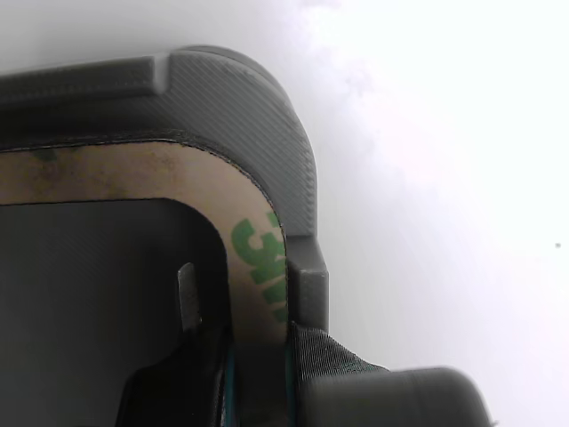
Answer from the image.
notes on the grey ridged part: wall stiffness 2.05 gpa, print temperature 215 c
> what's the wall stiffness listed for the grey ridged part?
the wall stiffness is listed as 2.05 gpa.
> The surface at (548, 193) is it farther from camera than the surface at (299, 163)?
yes
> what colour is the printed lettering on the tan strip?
green
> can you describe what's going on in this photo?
it's a close-up of the rounded corner of a dark grey plastic part with fine ridges on its surface, sitting against a bright white background. a tan strip with some printing on it curves around the inside of the corner. dark gripper-like parts poke in at the bottom of the frame.
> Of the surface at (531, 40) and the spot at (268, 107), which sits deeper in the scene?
the surface at (531, 40)
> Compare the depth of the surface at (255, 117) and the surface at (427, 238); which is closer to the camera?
the surface at (255, 117)
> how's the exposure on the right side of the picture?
very bright, nearly washed out
